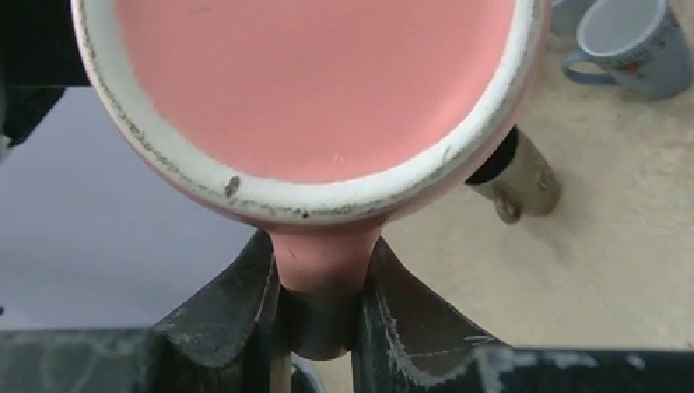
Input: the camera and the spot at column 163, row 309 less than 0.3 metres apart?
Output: no
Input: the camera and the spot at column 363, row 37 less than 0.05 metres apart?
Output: no
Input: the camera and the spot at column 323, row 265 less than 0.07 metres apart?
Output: no
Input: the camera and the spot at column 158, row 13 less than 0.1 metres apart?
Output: yes
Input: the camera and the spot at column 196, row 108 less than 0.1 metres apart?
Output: yes
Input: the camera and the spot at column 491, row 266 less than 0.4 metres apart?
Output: no
